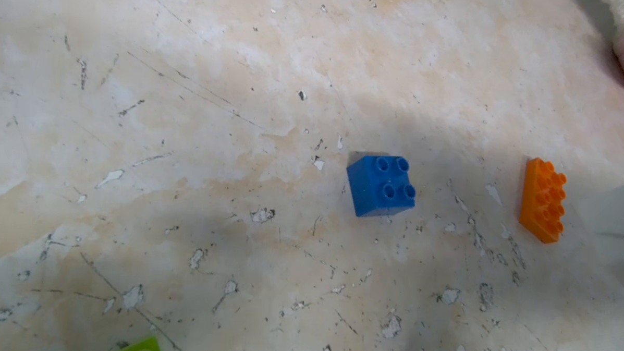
If the arm must stay on the far side of the blue brick located at (378, 174) from the orange brick located at (545, 194), which side of the blue brick located at (378, 174) should it be on, right or left? left
Keeping the blue brick located at (378, 174) visible while masking the orange brick located at (545, 194), from which side of the image should a card slide in: left or right? right
